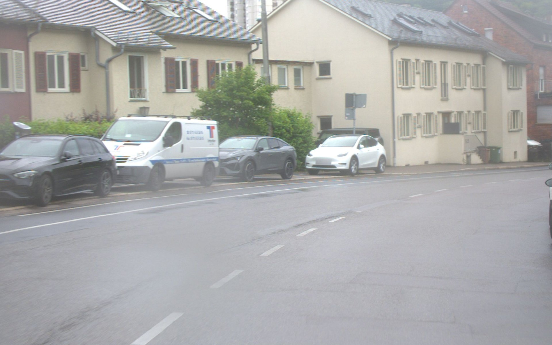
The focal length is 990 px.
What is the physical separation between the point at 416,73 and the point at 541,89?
2187 cm

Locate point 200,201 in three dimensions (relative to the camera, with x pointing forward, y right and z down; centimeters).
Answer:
(2334, -174, 76)

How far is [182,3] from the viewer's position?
43824 millimetres

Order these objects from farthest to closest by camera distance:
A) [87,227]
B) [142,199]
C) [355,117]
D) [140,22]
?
1. [355,117]
2. [140,22]
3. [142,199]
4. [87,227]

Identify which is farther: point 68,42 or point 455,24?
point 455,24

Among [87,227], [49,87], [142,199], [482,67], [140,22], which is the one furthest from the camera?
[482,67]

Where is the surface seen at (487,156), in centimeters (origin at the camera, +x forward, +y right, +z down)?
(5689, 1231, -73)

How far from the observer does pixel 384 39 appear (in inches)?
1972

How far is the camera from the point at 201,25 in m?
44.4

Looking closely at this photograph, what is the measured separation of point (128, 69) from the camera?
3737 centimetres

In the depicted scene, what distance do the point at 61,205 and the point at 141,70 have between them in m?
19.7

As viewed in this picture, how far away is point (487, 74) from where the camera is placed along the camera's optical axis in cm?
6086

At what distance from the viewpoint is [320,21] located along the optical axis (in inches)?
2044

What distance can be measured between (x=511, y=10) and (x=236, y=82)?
142 ft

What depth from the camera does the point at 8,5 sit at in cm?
3472

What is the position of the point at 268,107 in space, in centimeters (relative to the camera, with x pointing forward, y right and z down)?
(3855, -23, -237)

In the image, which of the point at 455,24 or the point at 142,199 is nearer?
the point at 142,199

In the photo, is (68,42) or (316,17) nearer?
(68,42)

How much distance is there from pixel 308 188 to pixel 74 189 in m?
10.2

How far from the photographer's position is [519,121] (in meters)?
61.8

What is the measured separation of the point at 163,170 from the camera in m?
25.6

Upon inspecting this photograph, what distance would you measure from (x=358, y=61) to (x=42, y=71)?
20.3 meters

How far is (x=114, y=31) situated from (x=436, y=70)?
22.5 meters
